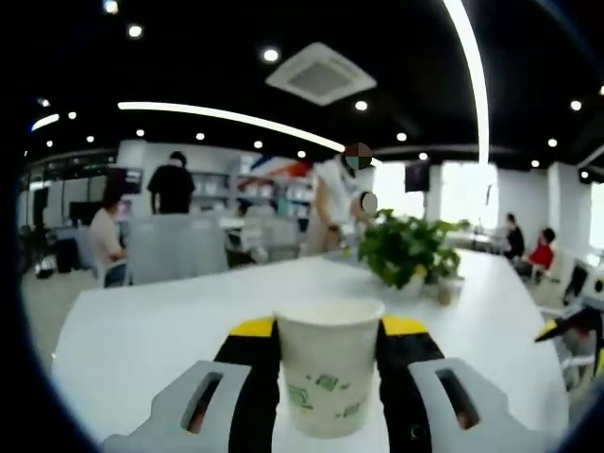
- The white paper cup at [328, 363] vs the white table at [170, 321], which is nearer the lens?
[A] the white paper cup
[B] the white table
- A
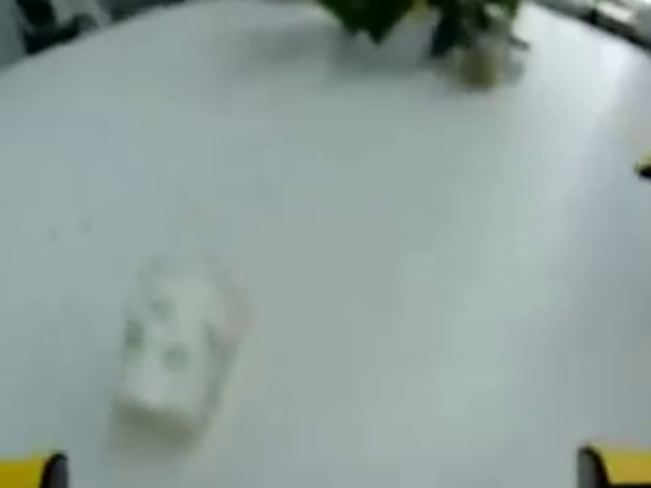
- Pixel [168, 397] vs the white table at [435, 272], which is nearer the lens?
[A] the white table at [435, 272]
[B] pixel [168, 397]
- B
